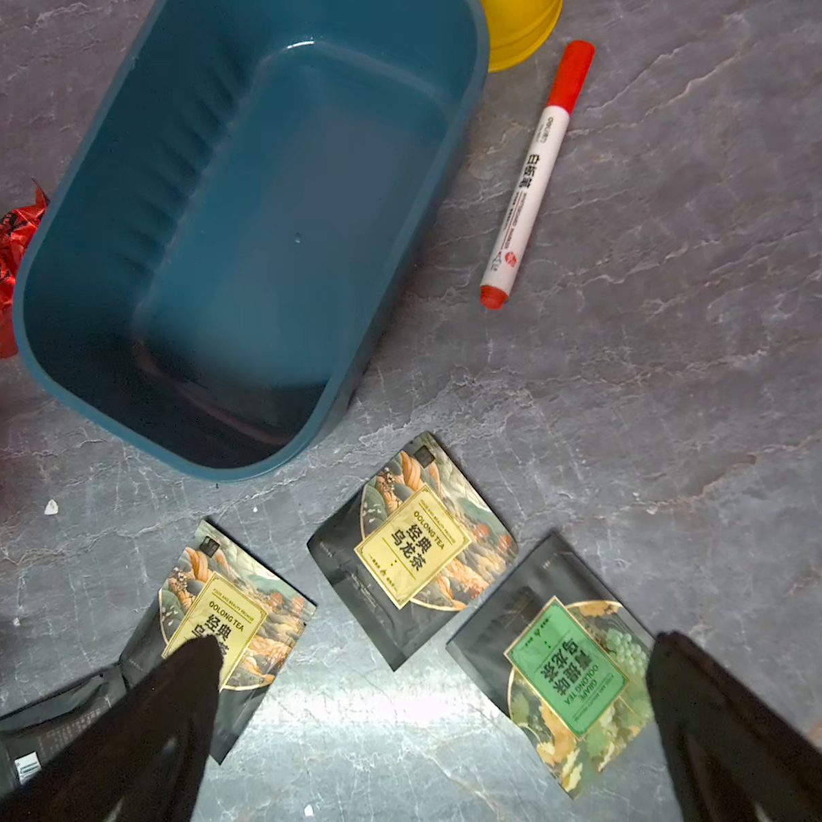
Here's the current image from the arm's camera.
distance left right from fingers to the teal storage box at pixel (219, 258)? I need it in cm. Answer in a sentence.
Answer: Lining my fingers up with the teal storage box at pixel (219, 258) takes a sideways move of 12.6 centimetres left.
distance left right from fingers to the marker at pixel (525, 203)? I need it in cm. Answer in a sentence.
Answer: Lining my fingers up with the marker at pixel (525, 203) takes a sideways move of 5.0 centimetres right.
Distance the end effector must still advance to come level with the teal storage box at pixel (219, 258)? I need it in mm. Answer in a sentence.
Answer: Projected onto the approach axis, the distance from the fingertips to the teal storage box at pixel (219, 258) comes to 217 millimetres.
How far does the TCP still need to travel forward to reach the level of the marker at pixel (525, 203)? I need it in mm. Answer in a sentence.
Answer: Only counting the approach direction, the marker at pixel (525, 203) is forward of the fingertip plane by 202 millimetres.
